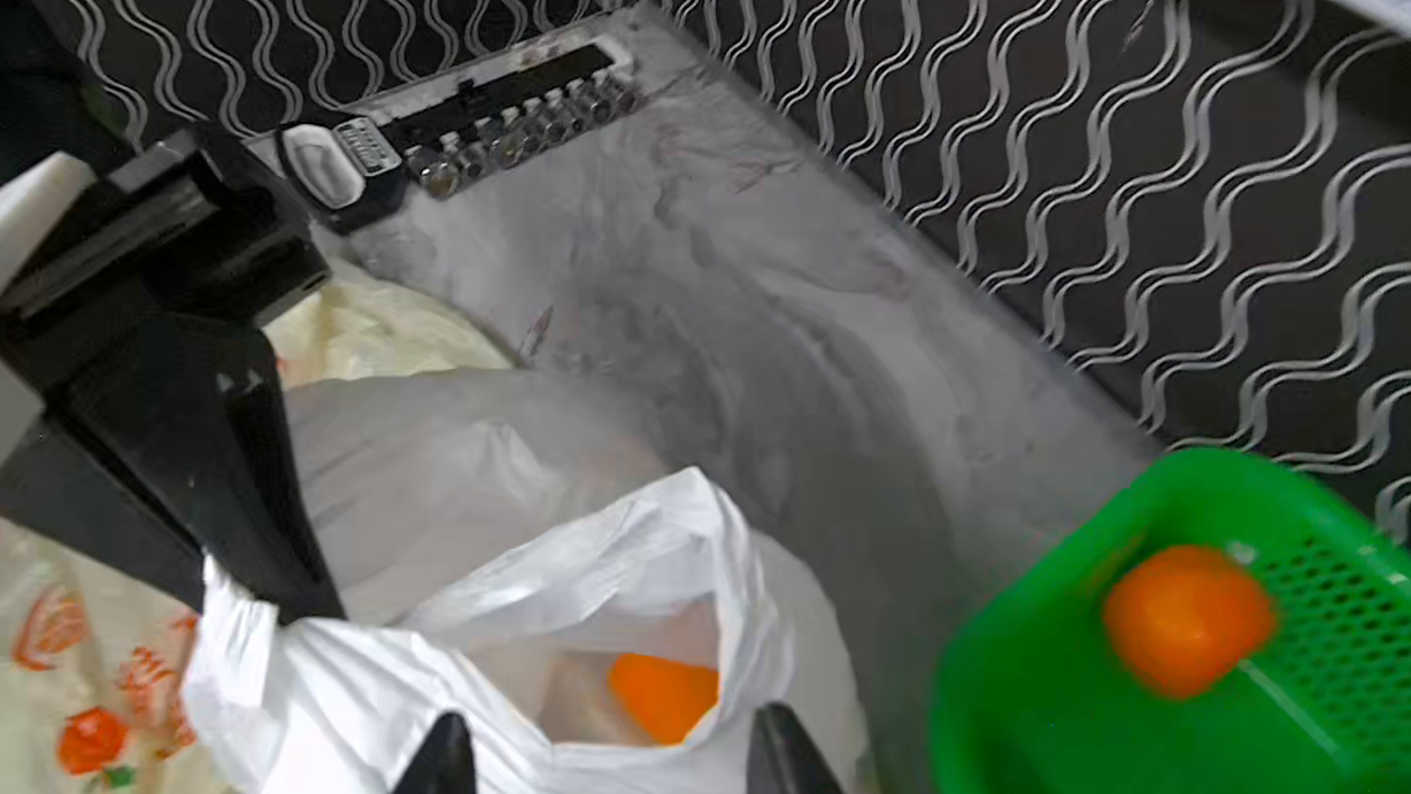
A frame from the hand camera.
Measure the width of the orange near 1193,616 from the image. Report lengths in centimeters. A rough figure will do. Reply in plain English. About 7 centimeters.
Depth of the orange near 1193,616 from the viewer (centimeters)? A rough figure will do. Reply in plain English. I'd estimate 38 centimeters.
